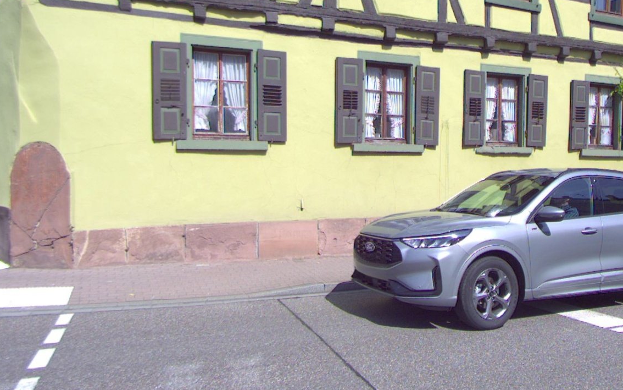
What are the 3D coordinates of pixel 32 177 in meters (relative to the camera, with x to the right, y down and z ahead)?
(-3.79, -0.23, 7.92)

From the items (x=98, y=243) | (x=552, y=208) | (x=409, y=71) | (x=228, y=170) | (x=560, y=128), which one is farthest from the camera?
(x=560, y=128)

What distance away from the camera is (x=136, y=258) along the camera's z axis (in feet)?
27.1

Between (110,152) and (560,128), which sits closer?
(110,152)

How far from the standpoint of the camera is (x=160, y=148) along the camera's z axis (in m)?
8.30

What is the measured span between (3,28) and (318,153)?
4.77 m

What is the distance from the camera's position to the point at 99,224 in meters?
8.05

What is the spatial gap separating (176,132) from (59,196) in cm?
175

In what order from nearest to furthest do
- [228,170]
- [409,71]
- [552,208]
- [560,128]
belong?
[552,208], [228,170], [409,71], [560,128]

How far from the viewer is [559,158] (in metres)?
10.9

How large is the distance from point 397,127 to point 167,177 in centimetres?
410

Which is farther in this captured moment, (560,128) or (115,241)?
(560,128)

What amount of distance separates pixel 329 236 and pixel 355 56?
117 inches

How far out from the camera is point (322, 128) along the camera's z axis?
911 centimetres

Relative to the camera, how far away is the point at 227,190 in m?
8.68

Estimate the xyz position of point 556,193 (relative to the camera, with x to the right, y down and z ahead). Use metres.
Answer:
(2.72, -0.01, 5.74)

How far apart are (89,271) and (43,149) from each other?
1.73 meters

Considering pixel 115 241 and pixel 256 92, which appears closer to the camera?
pixel 115 241

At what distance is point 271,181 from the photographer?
29.2 feet

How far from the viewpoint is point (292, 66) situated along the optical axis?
8.85 m

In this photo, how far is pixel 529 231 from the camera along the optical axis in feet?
17.8

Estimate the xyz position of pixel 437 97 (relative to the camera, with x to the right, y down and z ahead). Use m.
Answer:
(2.30, -1.72, 9.65)

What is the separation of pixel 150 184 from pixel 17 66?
7.51 ft
